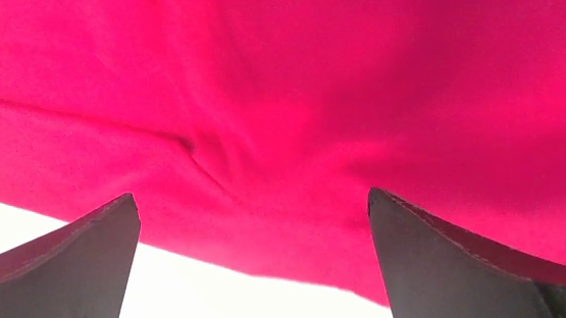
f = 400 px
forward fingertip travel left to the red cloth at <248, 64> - 7.3 cm
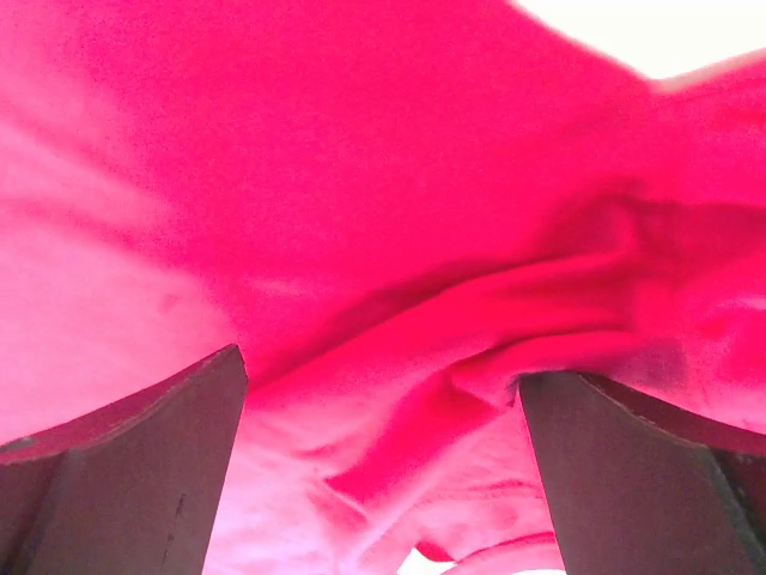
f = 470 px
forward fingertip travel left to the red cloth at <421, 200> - 2.9 cm
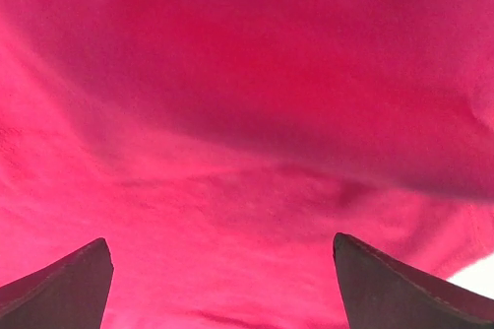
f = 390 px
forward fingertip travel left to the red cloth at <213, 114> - 3.1 cm
